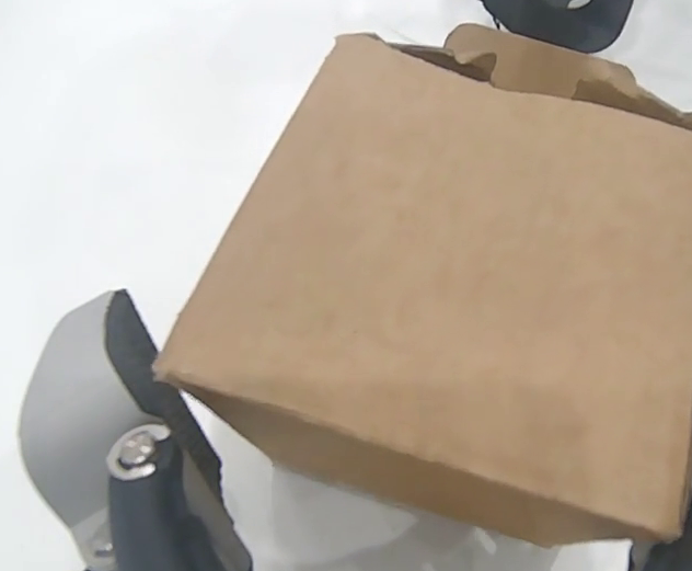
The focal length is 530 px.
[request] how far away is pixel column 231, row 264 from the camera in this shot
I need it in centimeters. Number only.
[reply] 8.8
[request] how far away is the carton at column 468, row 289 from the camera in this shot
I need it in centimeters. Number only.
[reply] 7.9
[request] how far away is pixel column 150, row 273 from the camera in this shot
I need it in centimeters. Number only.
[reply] 18.5
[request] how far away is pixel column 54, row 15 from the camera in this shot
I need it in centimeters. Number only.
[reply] 25.5
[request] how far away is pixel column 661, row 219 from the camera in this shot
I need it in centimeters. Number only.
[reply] 8.4
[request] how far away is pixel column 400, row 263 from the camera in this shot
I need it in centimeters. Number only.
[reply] 8.4
